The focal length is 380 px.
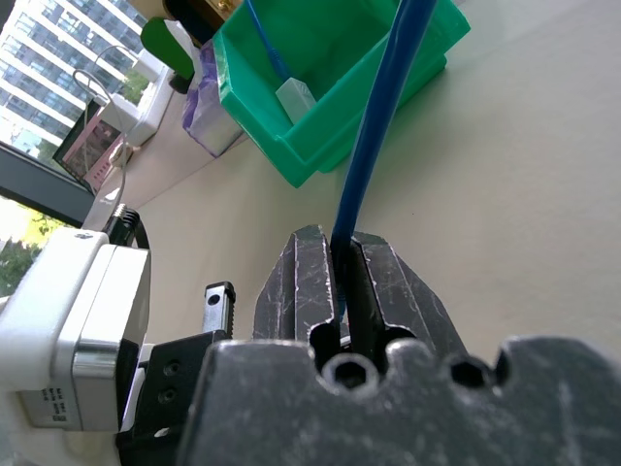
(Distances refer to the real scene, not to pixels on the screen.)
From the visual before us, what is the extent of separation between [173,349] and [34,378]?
2.18 inches

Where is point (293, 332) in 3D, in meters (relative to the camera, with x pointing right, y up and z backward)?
(-0.002, -0.016, -0.062)

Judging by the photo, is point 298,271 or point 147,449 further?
point 147,449

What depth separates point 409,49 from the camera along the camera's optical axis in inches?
2.62

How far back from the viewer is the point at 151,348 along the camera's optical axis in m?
0.136

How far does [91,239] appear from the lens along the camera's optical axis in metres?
0.097

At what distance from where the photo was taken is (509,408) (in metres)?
0.043

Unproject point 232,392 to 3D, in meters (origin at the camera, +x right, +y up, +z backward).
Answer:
(-0.009, -0.020, -0.047)

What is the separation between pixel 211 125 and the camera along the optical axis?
379 mm

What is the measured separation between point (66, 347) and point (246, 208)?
23.6 centimetres

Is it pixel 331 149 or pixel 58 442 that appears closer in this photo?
pixel 58 442

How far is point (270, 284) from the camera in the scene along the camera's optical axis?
0.247ft

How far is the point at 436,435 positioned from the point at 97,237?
9.1 cm

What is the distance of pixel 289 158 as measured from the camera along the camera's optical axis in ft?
0.750

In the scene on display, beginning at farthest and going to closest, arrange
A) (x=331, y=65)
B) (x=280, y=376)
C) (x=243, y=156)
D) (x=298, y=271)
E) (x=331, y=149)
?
(x=243, y=156) → (x=331, y=65) → (x=331, y=149) → (x=298, y=271) → (x=280, y=376)

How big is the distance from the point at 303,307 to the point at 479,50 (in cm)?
21.1

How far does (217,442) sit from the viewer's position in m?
0.041

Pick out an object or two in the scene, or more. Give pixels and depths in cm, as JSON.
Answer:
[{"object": "white block", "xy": [296, 97], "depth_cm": 26.4}]
